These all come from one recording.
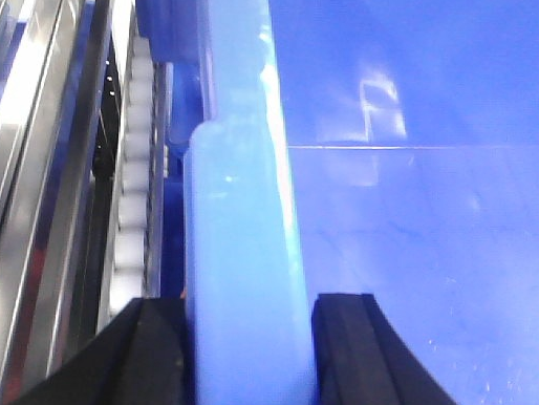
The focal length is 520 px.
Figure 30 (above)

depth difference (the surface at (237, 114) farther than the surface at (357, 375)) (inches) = 1.1
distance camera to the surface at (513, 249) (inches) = 12.6
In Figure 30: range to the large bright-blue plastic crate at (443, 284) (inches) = 11.9
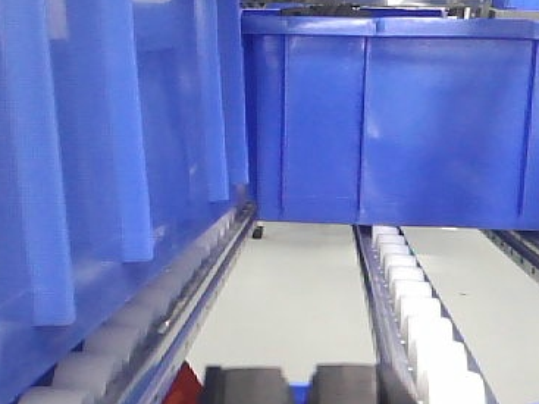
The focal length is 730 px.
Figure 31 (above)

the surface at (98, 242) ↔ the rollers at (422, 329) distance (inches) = 10.6
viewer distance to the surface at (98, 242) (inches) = 10.8
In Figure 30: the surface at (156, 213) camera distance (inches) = 16.4
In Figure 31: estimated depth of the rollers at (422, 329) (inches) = 18.8
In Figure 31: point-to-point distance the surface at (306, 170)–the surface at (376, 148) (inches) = 2.5
